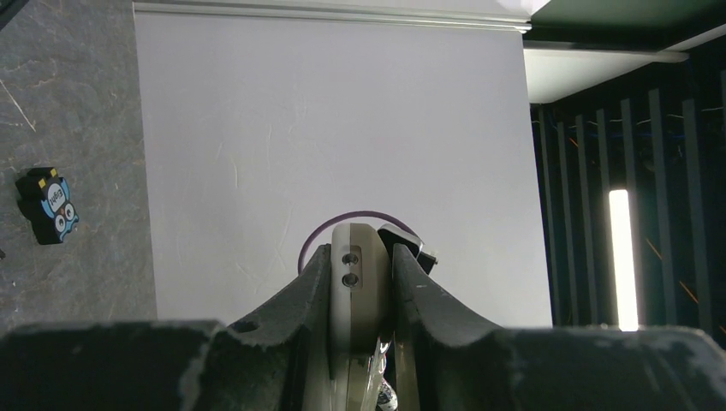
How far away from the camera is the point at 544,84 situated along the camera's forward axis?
224.2 centimetres

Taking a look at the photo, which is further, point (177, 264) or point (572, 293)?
point (572, 293)

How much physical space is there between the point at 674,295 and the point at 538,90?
55.55 inches

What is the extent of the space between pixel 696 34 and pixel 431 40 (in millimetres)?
1802

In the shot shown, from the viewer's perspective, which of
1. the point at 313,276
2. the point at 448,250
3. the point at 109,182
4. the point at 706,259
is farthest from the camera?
the point at 706,259

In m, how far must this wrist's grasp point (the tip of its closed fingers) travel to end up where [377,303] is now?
0.039

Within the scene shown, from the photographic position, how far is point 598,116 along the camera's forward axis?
238.2cm

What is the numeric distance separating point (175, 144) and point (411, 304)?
0.799m

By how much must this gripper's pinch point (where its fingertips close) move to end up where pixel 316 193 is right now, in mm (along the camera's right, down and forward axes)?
(-116, -47, 684)

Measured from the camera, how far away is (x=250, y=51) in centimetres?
80.8

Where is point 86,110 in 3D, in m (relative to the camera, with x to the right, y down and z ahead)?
(-0.378, -0.129, 0.489)

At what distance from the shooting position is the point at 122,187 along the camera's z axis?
0.595 m

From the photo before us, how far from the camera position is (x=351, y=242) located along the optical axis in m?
0.126

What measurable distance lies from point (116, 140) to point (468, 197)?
2.414 ft

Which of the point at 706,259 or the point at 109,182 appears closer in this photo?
the point at 109,182

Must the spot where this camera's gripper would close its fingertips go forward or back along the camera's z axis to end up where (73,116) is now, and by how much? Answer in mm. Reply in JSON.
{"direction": "forward", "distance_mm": 305}

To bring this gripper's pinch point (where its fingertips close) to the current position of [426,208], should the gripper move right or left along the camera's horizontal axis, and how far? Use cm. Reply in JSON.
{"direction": "right", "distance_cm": 14.1}

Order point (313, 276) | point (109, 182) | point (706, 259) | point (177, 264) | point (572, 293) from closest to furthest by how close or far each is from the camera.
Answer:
point (313, 276)
point (109, 182)
point (177, 264)
point (706, 259)
point (572, 293)

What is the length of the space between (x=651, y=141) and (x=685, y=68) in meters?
0.407

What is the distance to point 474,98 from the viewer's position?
0.931 metres

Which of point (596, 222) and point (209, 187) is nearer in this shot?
point (209, 187)

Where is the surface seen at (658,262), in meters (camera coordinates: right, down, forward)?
(1.736, 0.334, 2.193)

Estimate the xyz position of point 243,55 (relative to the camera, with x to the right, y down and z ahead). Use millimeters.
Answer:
(-274, -331, 805)

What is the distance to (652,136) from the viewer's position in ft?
6.876

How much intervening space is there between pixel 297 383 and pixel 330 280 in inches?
1.93

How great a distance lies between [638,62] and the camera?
2048 mm

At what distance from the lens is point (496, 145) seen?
0.941 m
